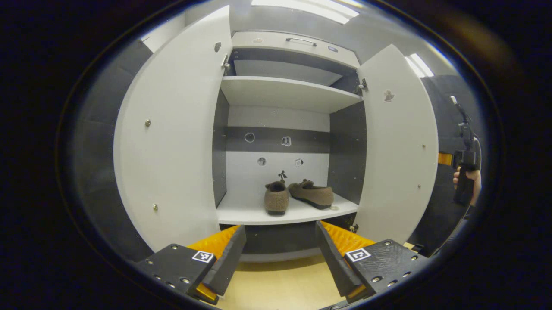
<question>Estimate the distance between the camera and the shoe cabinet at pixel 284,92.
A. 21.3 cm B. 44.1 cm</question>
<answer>B</answer>
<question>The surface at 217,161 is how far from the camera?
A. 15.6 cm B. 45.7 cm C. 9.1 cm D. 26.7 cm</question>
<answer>B</answer>
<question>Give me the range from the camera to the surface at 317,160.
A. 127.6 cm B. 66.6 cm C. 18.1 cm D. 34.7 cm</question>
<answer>B</answer>
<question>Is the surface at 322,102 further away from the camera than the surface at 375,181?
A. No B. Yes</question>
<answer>B</answer>
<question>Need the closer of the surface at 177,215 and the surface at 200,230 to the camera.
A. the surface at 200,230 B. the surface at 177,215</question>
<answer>B</answer>
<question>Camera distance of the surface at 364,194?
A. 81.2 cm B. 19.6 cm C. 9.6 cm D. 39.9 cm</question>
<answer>D</answer>
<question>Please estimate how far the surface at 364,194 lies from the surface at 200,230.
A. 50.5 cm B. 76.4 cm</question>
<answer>A</answer>
